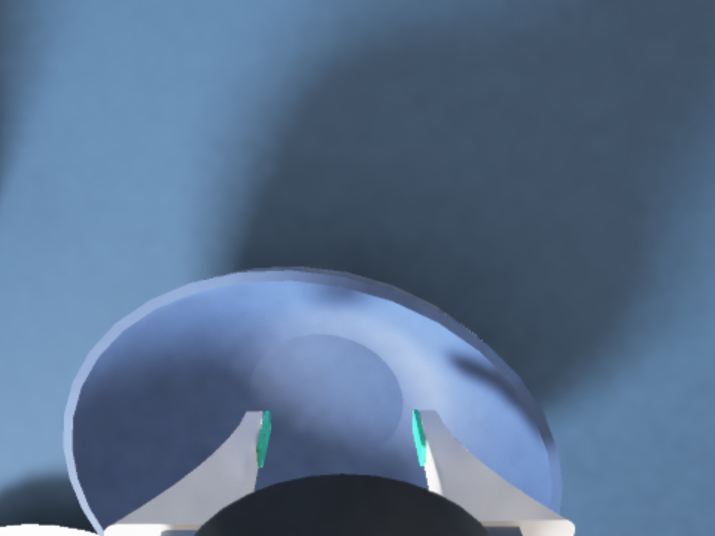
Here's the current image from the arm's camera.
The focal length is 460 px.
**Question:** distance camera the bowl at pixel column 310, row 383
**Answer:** 0.195 meters, roughly.

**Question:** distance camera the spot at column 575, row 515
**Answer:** 0.216 meters, roughly.

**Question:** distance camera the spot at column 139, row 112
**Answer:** 0.162 meters, roughly.

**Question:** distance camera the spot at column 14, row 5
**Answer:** 0.152 meters, roughly.

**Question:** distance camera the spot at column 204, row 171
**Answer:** 0.168 meters, roughly.

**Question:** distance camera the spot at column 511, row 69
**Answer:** 0.147 meters, roughly.

